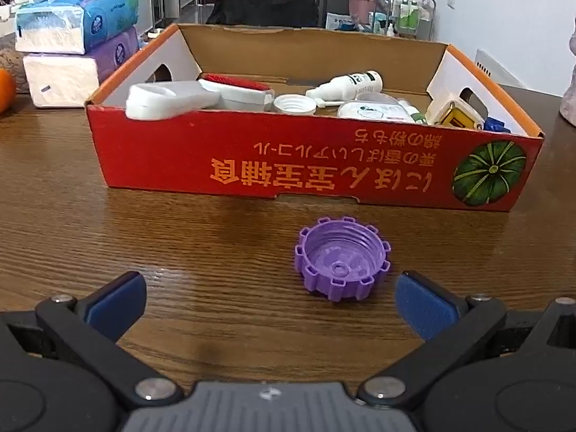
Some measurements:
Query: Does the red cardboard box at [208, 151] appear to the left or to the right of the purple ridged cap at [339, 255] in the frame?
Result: Left
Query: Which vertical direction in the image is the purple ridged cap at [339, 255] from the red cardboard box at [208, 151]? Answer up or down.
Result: Down
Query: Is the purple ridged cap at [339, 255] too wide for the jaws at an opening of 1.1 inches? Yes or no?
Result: Yes
